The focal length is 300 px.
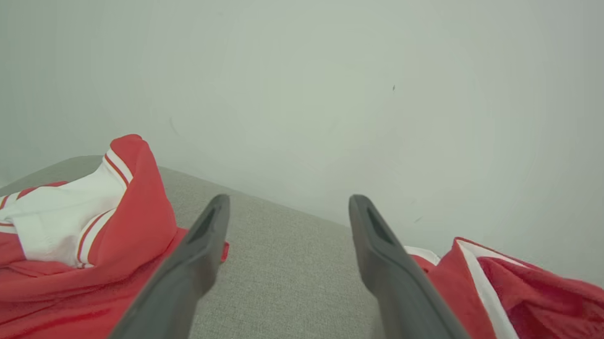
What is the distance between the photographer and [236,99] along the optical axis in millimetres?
589

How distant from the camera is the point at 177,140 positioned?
2.013 feet

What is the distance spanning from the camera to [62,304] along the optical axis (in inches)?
7.70

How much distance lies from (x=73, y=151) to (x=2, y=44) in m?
0.243

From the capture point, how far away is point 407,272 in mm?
73

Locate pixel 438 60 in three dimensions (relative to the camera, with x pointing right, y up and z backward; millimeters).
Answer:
(251, 203, -575)

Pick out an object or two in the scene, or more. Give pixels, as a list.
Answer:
- held garment (509, 305)

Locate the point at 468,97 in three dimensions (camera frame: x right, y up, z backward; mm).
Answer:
(318, 138, -599)

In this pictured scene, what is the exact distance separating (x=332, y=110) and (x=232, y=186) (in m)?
0.263

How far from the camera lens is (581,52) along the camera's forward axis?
0.576 metres

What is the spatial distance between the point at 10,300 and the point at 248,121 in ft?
1.547

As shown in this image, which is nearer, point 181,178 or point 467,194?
point 181,178

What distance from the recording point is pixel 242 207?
425 mm

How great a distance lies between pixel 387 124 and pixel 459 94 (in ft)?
0.469

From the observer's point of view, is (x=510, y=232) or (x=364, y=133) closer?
(x=364, y=133)

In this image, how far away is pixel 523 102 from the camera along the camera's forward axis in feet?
1.979

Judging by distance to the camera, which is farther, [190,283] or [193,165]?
[193,165]

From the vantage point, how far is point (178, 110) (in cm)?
59.4
